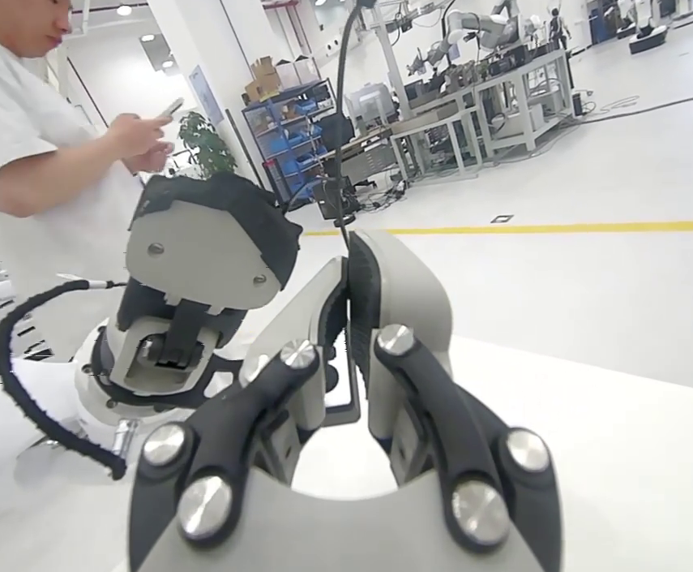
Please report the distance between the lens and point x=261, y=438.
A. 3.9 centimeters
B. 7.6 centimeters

B. 7.6 centimeters

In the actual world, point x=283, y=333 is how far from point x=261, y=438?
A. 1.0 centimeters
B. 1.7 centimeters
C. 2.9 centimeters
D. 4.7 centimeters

C. 2.9 centimeters

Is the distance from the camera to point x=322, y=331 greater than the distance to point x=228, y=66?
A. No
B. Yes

A. No

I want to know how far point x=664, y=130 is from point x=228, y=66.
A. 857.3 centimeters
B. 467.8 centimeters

B. 467.8 centimeters

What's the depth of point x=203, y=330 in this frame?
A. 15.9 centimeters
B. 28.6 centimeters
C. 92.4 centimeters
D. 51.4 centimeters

A. 15.9 centimeters

